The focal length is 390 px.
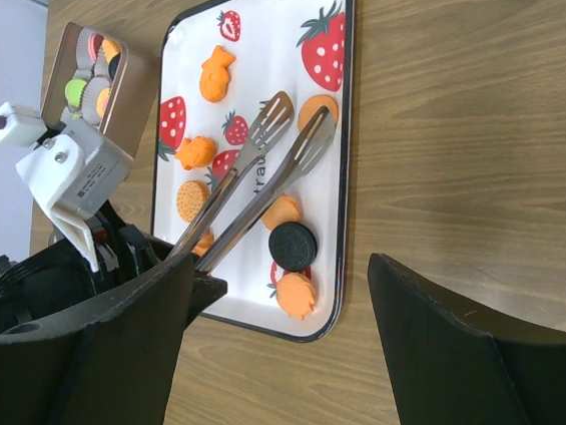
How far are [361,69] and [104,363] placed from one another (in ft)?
1.068

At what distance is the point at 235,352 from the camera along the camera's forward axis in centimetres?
41.7

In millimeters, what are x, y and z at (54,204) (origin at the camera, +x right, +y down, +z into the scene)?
(-111, -4, 189)

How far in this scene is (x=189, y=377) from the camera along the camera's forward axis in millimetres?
458

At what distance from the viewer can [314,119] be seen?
347mm

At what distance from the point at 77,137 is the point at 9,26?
75.7 cm

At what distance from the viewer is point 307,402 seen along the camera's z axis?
1.191ft

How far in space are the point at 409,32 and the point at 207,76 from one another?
0.220 meters

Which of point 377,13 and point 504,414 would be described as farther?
point 377,13

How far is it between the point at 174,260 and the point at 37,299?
5.26 inches

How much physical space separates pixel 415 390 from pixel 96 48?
2.023 ft

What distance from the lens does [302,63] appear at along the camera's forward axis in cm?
37.6

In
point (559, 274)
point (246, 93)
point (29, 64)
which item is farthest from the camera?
point (29, 64)

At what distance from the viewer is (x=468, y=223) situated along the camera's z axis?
288 mm

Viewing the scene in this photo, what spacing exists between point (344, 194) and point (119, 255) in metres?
0.183

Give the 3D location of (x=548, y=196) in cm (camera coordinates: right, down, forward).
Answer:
(17.7, -1.0, 25.9)

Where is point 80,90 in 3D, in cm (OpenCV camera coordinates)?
(-30.7, -18.5, 58.4)

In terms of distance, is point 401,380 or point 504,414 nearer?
point 504,414

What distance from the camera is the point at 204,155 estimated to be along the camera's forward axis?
431 mm

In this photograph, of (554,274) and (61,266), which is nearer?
(61,266)

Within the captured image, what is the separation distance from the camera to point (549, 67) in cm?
26.1

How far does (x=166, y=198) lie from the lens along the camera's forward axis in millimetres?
484

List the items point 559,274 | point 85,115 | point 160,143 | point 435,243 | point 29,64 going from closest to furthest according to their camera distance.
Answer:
point 559,274, point 435,243, point 160,143, point 85,115, point 29,64
